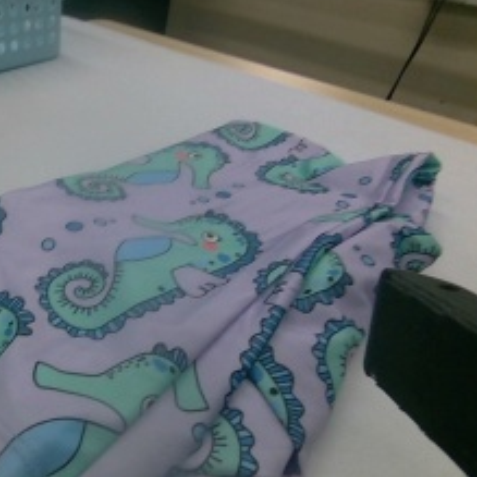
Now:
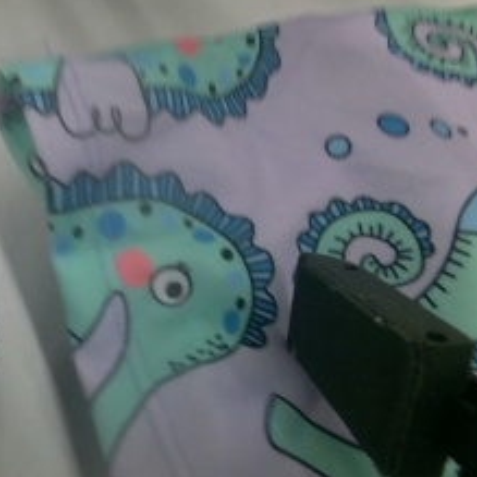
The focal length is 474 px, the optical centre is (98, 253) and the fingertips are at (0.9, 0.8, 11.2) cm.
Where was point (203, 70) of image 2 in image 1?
out of view
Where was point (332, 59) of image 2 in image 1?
[35, 205]
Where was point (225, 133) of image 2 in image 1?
out of view
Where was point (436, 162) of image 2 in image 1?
[101, 237]
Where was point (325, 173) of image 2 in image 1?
[43, 258]
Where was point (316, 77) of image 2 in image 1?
[28, 215]
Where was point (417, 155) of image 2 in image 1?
[89, 237]
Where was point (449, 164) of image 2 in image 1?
[108, 236]
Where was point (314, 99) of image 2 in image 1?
[29, 226]
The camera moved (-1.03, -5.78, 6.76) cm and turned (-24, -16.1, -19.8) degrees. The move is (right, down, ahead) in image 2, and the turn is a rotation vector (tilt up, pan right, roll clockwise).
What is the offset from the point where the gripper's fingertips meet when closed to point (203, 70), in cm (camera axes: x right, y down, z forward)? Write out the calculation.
Same point in image 1: out of view, so can't triangulate
Depth ~ 12.2 cm
Right of the camera = (x - centre x) * depth / focal length = (203 - 98) * 12.2 / 474 = 2.7 cm
Down from the camera = (y - centre y) * depth / focal length = (70 - 253) * 12.2 / 474 = -4.7 cm
From the fingertips = (right, down, depth) - fingertips = (2.7, -4.7, 12.2) - (0.9, 0.8, 11.2) = (1.8, -5.5, 1.0) cm
Would closing now pinch that exact spot? no
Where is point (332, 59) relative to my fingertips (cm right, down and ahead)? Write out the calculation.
Same point in image 1: (35, 205)
Lens distortion: small
Corrected for the turn = (35, 205) rotated by (24, 16.1, 19.8) degrees = (231, -14)
Disparity in x = 231 - 332 = -101 px
Pixels from centre = 231 - 98 = 133 px
Depth = (focal length * move right - pixels from centre * move ahead) / disparity = (474 * (-1.03) - 133 * 6.76) / (-101) = (-488.22 - 899.08) / (-101) = -1387.3 / (-101) = 13.7 cm
Right of the camera = (x - centre x) * depth / focal length = (332 - 98) * 13.7 / 474 = 6.8 cm
Down from the camera = (y - centre y) * depth / focal length = (59 - 253) * 13.7 / 474 = -5.6 cm
From the fingertips = (right, down, depth) - fingertips = (6.8, -5.6, 13.7) - (0.9, 0.8, 11.2) = (5.9, -6.4, 2.5) cm
Would closing now pinch that exact spot? no
